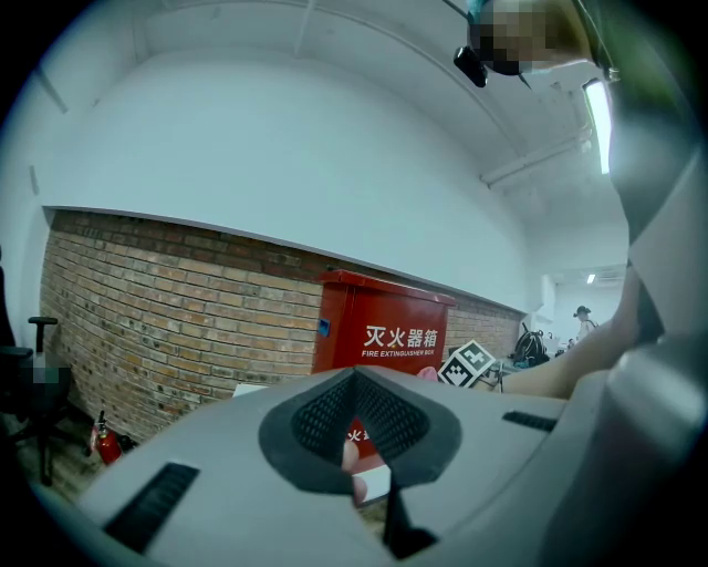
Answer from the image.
Question: Camera-to-spot at (449,141) range?
Answer: 126.9 cm

Question: What distance separates the spot at (412,354) from the camera?
Answer: 38.3 cm

Question: Is the spot at (211,340) farther from the camera than the spot at (423,232), or is it the other way around?
Answer: the spot at (423,232)

Question: Is the spot at (489,248) at a shallower depth than the spot at (299,142)? (yes/no)
Answer: no

Question: Checking: how far is the spot at (449,141) from the spot at (315,326)?
Answer: 209.2 cm

